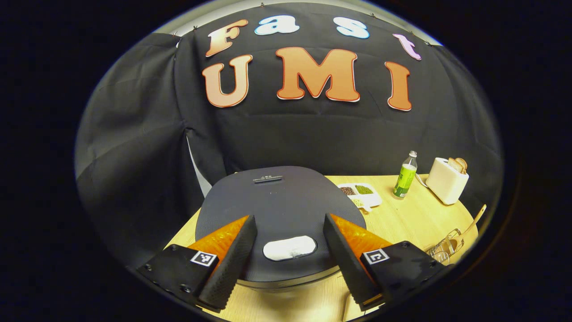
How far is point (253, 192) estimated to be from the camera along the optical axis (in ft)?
0.716

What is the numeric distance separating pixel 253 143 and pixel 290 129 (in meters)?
0.213

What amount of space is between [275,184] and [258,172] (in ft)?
0.180

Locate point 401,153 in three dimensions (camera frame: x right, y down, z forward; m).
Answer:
(0.592, -0.062, 0.553)

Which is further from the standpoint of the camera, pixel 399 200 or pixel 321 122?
pixel 321 122

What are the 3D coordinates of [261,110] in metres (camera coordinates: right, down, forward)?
(-0.111, -0.282, 0.610)

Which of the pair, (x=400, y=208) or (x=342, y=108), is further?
(x=342, y=108)

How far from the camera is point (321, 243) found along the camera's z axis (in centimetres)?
12.8

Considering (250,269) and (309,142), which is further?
(309,142)

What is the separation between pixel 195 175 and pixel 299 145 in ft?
2.487

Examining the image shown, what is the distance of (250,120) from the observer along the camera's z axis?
64.7cm

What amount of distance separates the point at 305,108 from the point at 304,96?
61mm

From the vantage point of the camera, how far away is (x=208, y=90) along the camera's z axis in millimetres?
608

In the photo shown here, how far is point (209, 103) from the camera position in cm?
67.5

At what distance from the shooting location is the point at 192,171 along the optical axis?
0.838m

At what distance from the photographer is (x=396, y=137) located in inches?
20.73

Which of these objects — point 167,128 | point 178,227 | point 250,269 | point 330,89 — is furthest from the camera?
point 178,227

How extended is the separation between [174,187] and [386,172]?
4.018ft

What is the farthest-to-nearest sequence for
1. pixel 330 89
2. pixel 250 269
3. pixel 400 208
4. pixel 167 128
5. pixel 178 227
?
pixel 178 227
pixel 167 128
pixel 330 89
pixel 400 208
pixel 250 269

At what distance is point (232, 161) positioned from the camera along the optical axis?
2.750 ft

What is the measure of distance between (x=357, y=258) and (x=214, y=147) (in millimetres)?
967

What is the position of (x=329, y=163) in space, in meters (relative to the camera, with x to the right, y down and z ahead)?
(0.206, -0.002, 0.657)

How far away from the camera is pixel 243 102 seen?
612 mm
